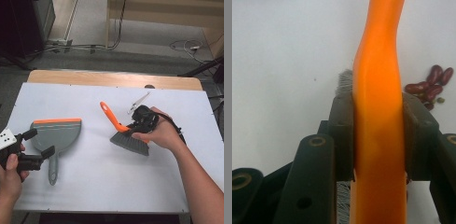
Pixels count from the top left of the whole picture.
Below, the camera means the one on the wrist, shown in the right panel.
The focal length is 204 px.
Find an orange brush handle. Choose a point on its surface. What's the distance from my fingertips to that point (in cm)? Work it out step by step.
Where the fingertips would meet: pixel (375, 123), depth ≈ 11.2 cm
Orange brush handle: pixel (378, 93), depth ≈ 8.0 cm
Ahead = object depth − fingertip depth = 8.0 − 11.2 = -3.2 cm
Right of the fingertips ≈ -0.1 cm
Down from the fingertips ≈ -1.4 cm
Straight-line distance = √(ahead² + right² + down²) = √((-3.2)² + (-0.1)² + (-1.4)²) = 3.5 cm
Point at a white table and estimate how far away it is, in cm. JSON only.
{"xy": [246, 70], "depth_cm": 17.5}
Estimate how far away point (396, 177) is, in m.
0.09
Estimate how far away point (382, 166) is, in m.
0.08
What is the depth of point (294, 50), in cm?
17.3
